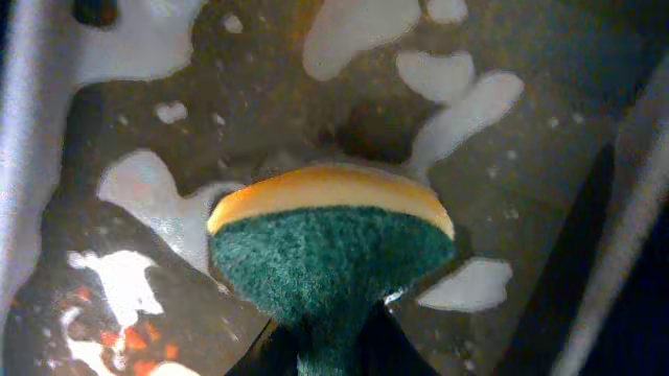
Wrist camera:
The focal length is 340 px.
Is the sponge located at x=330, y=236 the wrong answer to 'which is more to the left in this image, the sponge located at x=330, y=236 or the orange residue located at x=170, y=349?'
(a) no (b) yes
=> b
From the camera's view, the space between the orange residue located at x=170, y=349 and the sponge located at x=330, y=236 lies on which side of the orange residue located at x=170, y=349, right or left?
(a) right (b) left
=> a
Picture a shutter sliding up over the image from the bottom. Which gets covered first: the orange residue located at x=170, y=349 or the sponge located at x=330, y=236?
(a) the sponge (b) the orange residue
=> b
